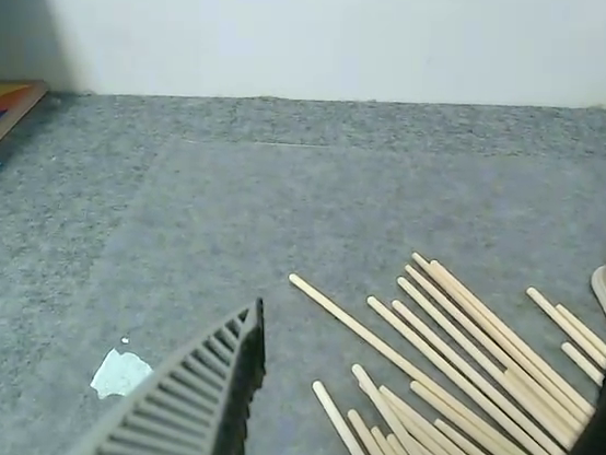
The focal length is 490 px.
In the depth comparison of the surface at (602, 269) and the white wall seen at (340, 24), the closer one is the surface at (602, 269).
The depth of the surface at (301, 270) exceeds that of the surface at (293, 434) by 8.0 cm.
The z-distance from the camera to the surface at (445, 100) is 49.9 cm.
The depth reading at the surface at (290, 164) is 42.4 cm.
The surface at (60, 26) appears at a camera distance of 48.0 cm.
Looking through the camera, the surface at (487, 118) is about 47.1 cm away.
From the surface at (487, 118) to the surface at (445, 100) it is 4.9 cm.
